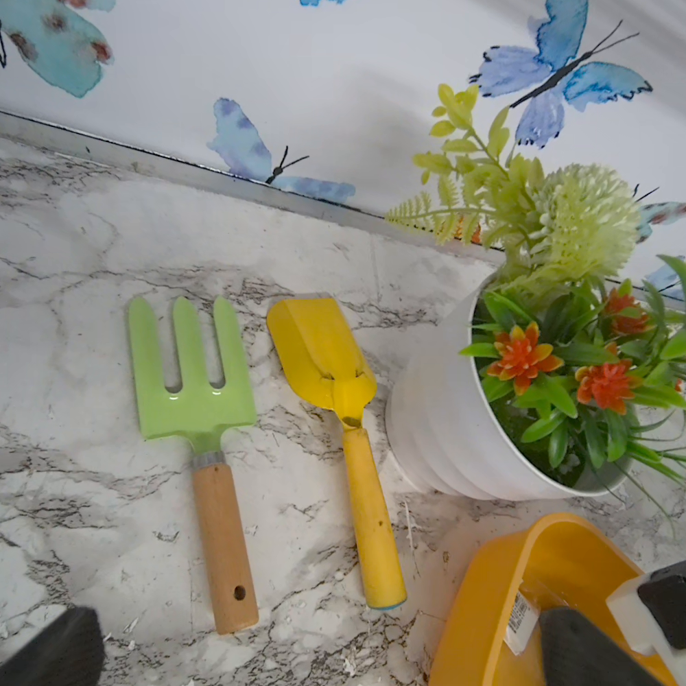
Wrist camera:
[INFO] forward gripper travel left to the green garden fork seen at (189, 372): 19.5 cm
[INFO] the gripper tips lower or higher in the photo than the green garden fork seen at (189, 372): lower
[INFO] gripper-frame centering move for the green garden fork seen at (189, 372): left: 8.1 cm, down: 4.7 cm
